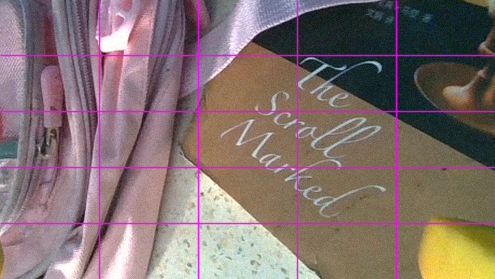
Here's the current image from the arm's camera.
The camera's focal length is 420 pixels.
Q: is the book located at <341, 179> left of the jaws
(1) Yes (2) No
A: 2
